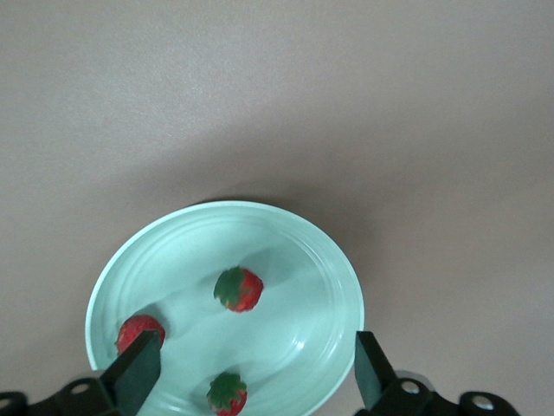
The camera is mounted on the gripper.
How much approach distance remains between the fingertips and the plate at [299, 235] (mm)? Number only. 82
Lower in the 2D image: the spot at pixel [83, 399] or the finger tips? the spot at pixel [83, 399]
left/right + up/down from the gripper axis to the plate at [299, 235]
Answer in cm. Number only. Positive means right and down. [+2.4, -3.8]
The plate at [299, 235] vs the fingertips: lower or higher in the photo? higher
